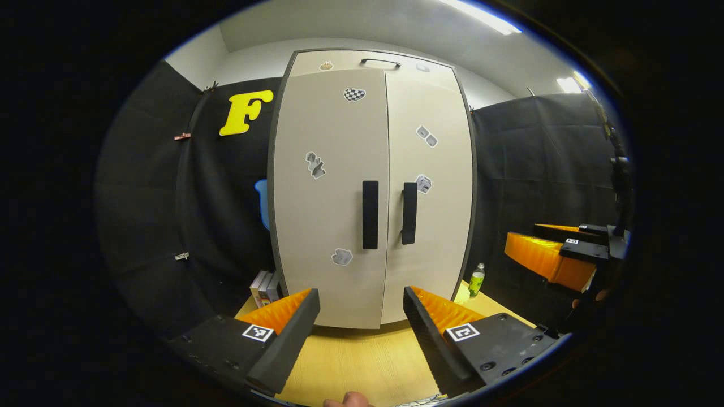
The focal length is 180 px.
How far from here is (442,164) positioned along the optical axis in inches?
15.42

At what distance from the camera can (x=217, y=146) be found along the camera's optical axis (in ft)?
2.298

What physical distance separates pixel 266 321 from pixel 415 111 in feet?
1.584

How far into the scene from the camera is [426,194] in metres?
0.396

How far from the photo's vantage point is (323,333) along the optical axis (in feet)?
1.557

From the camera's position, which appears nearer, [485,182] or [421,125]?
[421,125]

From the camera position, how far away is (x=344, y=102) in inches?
13.49

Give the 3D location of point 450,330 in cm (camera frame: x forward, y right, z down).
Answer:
(6.7, 4.9, 7.9)

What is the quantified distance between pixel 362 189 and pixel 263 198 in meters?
0.694

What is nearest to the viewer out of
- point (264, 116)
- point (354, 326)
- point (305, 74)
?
point (305, 74)

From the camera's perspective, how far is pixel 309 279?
1.300 feet

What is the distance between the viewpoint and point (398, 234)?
1.301 feet

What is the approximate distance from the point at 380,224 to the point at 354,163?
15.4 centimetres

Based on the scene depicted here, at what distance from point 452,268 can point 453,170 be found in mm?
308

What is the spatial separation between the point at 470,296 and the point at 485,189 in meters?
0.742

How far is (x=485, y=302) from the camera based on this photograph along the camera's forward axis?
0.568 meters

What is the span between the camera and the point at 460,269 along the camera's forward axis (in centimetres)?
45.4

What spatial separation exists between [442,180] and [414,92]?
265mm

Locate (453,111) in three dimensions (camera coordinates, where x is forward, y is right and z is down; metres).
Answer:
(0.382, 0.249, -0.291)

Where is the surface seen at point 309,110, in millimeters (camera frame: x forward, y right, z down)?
(345, -118, -244)

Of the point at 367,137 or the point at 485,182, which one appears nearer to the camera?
the point at 367,137

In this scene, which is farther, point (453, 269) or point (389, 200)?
point (453, 269)

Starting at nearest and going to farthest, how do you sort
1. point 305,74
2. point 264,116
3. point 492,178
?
point 305,74 → point 264,116 → point 492,178
